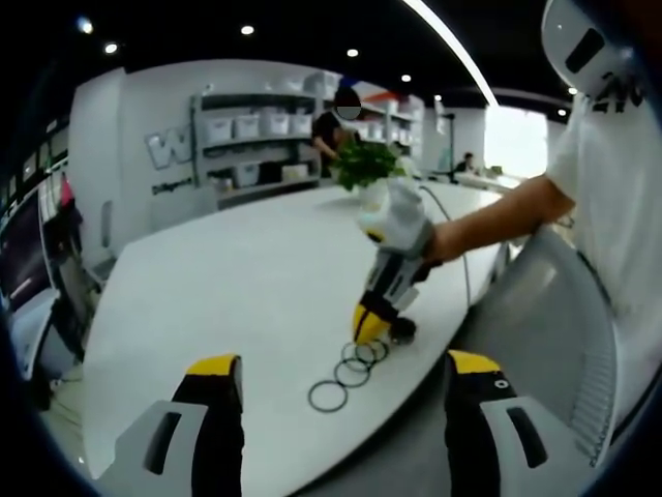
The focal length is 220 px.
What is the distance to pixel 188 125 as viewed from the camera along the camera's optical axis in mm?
1763

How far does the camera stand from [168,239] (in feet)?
2.394

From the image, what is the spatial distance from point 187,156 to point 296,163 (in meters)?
1.515

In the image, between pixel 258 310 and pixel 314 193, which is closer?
pixel 258 310

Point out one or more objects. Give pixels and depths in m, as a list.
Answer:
- green plant (367, 159): 0.863 m
- white tabletop (239, 281): 0.441 m
- dark metal wheel (402, 329): 0.284 m

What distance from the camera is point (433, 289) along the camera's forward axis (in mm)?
395

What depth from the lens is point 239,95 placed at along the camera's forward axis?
65.70 inches

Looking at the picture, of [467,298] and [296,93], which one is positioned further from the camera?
[296,93]

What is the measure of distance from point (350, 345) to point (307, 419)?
0.123 meters

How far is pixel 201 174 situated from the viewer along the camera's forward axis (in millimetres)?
1812

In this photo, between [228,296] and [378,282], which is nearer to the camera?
[378,282]

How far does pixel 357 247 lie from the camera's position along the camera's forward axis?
1.891ft

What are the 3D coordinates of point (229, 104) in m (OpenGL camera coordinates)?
(-1.252, 1.716, -1.839)

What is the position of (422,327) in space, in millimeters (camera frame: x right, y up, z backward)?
(128, -112, -309)

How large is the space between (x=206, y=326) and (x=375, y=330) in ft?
0.914

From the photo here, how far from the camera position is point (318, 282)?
43.5 centimetres

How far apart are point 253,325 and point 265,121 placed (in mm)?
2375

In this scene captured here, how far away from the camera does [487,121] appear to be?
137.04 inches
